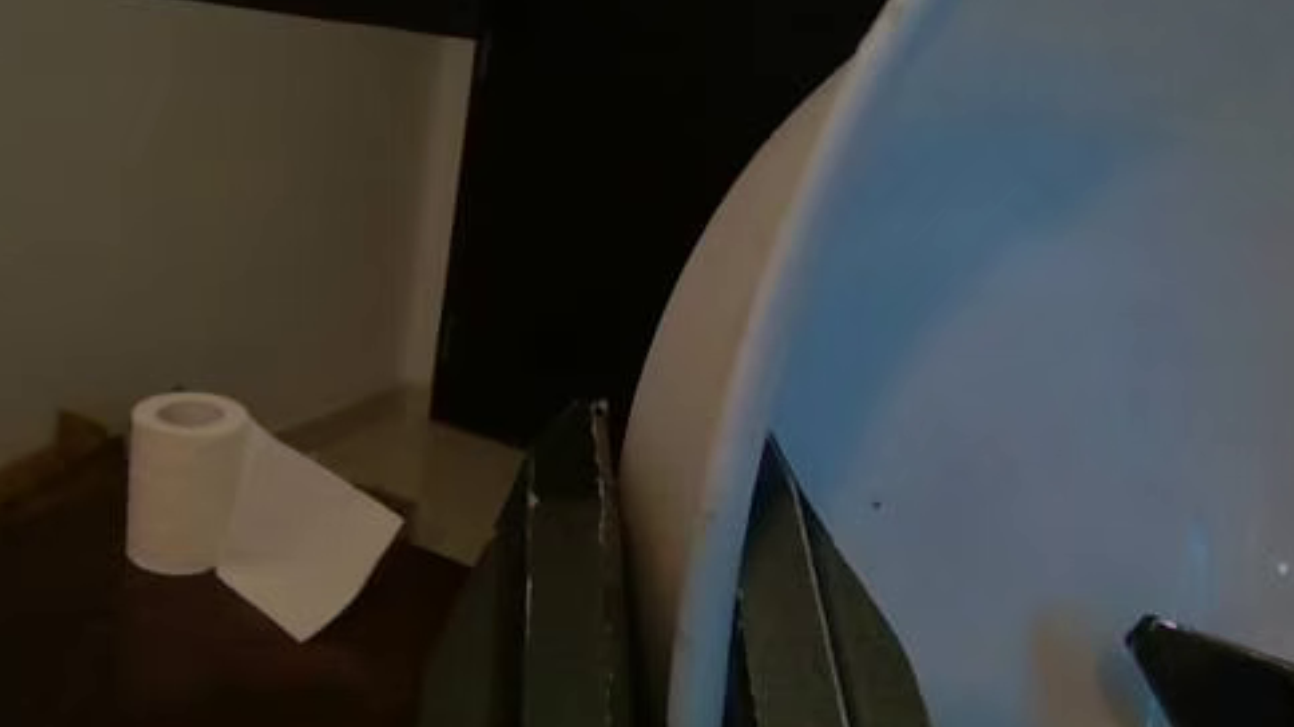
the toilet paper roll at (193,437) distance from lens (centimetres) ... 66
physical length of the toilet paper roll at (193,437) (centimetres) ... 12
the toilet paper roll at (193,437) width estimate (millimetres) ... 65
